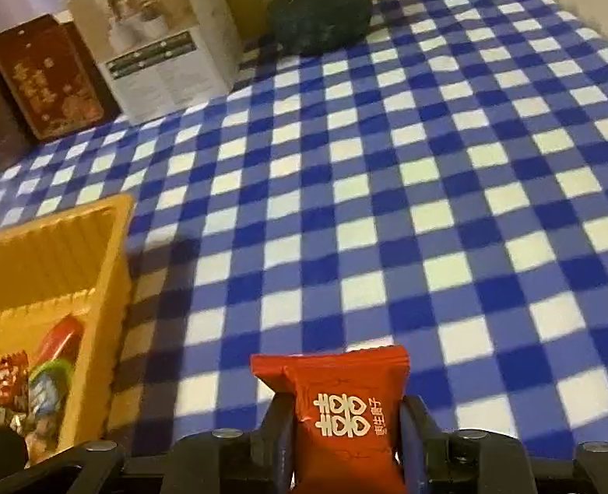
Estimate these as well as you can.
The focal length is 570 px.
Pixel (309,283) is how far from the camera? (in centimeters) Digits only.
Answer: 38.6
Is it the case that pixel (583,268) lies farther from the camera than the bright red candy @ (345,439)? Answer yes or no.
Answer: Yes.
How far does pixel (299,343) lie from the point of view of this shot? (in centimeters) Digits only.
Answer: 35.1
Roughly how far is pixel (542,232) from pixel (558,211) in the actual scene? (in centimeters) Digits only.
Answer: 2.5
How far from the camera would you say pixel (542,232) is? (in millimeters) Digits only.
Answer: 353
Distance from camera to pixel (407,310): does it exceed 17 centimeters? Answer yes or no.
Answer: Yes.
